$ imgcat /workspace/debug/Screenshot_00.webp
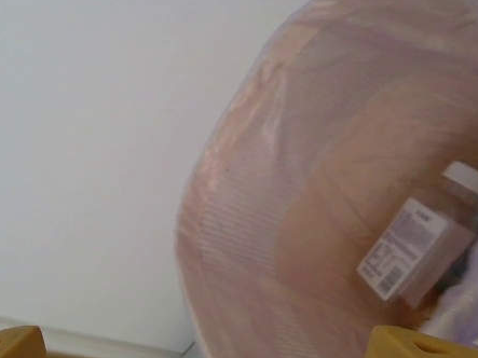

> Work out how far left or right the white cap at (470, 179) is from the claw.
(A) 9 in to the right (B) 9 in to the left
(A)
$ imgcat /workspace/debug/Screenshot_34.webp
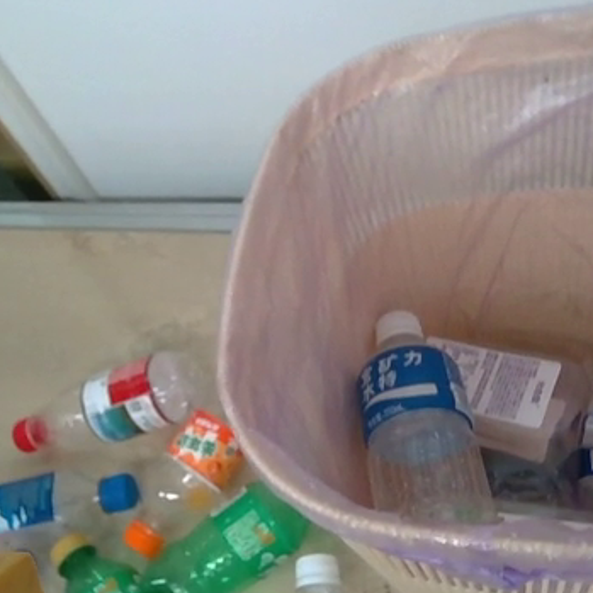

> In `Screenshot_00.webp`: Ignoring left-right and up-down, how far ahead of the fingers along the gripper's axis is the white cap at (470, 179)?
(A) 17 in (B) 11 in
(B)
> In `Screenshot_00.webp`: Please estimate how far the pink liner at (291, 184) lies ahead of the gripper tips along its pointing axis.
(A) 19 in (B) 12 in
(B)
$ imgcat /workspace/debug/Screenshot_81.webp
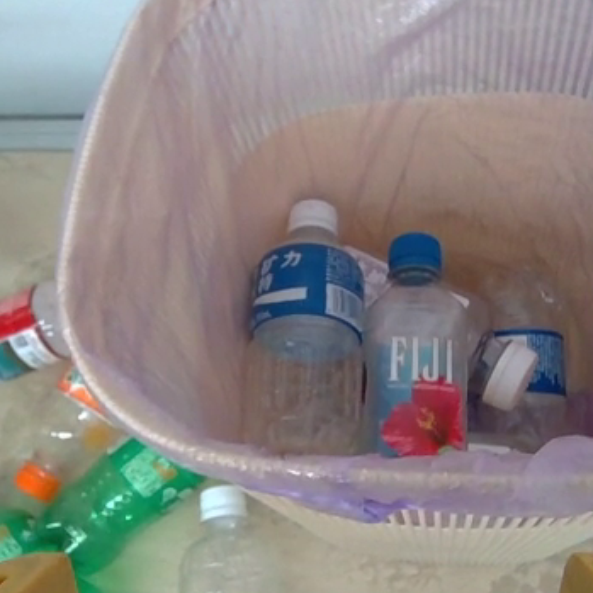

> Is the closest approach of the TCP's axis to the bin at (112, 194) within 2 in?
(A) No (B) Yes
(A)
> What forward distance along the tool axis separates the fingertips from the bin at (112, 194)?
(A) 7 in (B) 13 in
(A)
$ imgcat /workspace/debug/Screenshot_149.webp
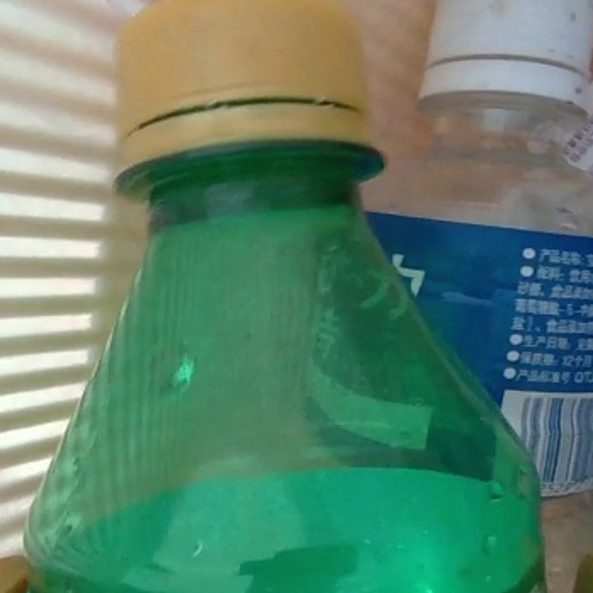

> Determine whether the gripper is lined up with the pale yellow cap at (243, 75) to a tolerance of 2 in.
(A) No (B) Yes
(A)
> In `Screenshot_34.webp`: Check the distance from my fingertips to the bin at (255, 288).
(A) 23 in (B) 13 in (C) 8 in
(C)
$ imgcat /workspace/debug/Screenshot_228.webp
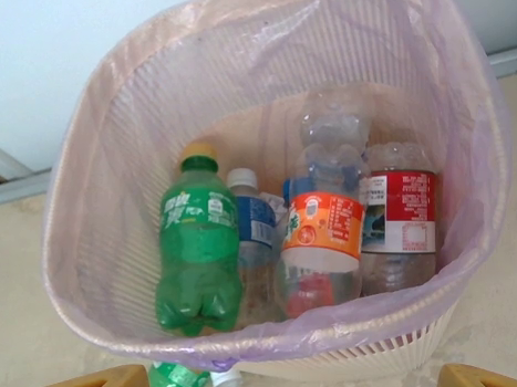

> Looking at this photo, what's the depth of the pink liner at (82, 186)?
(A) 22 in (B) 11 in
(B)
